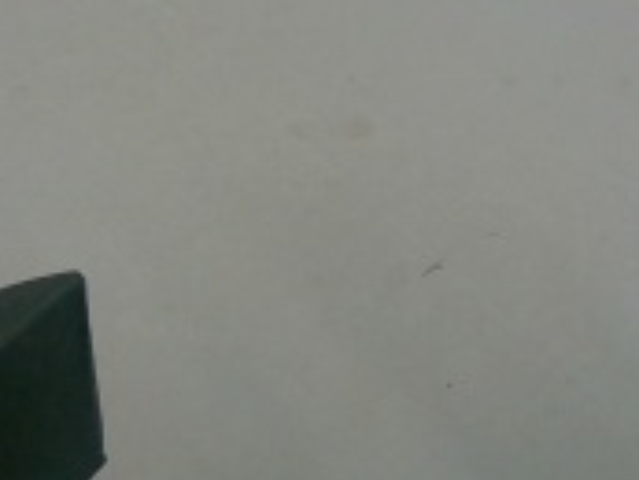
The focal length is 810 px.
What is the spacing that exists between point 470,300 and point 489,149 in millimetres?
51

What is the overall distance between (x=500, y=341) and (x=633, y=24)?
0.435 feet

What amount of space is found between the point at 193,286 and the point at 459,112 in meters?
0.09

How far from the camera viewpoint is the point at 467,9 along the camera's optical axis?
0.26 meters

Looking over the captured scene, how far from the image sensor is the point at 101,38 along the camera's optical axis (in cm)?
24.8

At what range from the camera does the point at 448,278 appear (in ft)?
0.65

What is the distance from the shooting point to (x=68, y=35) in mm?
248

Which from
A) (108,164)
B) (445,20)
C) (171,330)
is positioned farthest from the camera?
(445,20)

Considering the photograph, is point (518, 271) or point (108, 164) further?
point (108, 164)

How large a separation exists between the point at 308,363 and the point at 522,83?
0.11m

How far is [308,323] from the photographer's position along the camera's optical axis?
190 mm

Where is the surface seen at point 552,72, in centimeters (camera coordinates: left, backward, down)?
(-7.2, -24.2, -5.2)

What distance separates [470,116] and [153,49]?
9.6cm

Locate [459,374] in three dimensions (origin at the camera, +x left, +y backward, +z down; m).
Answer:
(-0.033, -0.182, 0.031)

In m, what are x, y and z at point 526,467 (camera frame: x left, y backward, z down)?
(-0.045, -0.169, 0.049)

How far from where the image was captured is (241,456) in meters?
0.17

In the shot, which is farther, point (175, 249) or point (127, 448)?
point (175, 249)

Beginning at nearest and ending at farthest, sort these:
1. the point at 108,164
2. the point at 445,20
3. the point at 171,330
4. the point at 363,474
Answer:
the point at 363,474, the point at 171,330, the point at 108,164, the point at 445,20

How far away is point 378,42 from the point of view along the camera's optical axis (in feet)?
0.81

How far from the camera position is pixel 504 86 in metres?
0.24

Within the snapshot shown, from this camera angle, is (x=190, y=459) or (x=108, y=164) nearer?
(x=190, y=459)

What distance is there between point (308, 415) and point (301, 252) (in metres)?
0.04

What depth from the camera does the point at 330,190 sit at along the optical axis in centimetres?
21.4
